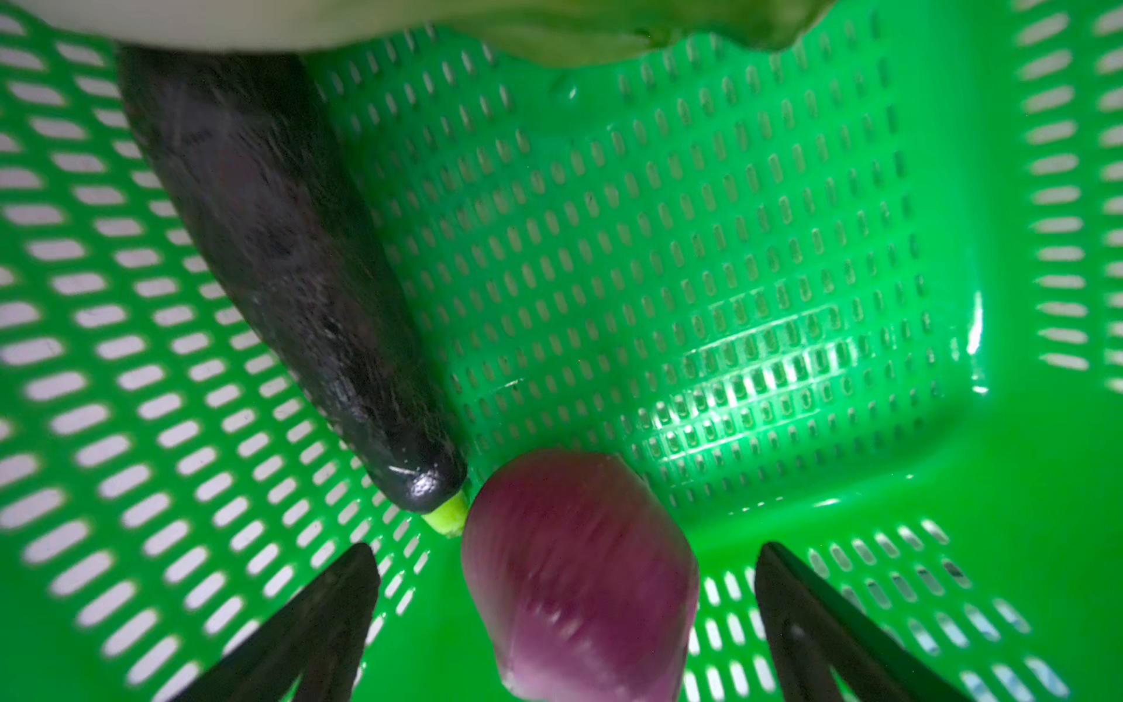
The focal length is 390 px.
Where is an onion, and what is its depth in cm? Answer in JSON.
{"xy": [579, 559], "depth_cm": 9.5}
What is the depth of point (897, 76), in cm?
10.7
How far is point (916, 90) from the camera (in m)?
0.107
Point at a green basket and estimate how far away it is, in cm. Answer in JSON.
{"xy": [754, 271], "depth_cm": 12.4}
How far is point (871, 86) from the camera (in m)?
0.109
